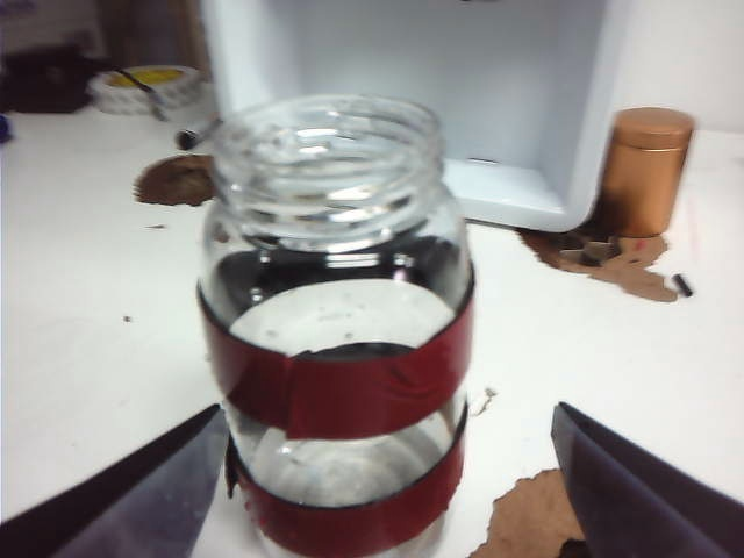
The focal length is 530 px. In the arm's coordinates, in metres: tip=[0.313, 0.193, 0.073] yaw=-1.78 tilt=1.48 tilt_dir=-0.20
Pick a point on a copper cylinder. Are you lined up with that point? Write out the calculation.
Copper cylinder: pixel (644, 170)
Where the gripper would land if lowered straight down: below the image
Error right in the image ≈ 0.155 m
Error up in the image ≈ 0.231 m
Image right, in the arm's axes = (cos(yaw), sin(yaw)) = (cos(-1.78), sin(-1.78)) = (-0.208, -0.978)
Image up, in the arm's axes = (-sin(yaw), cos(yaw)) = (0.978, -0.208)
Move = error right × image right + error up × image up = 0.155 × (-0.208, -0.978) + 0.231 × (0.978, -0.208) = (0.194, -0.200) m
Target = tip + move = (0.313, 0.193) + (0.194, -0.200) = (0.507, -0.007) m
Length of the move = √(0.194² + (-0.200)²) = 0.279 m
Lined up (within 0.02 m)? 0.279 ≥ 0.02, so no
